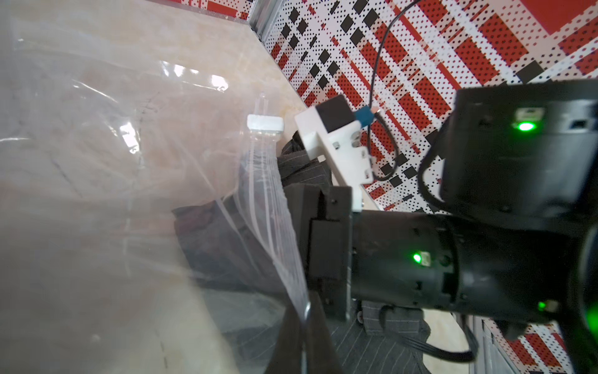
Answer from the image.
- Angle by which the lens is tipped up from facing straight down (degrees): 47
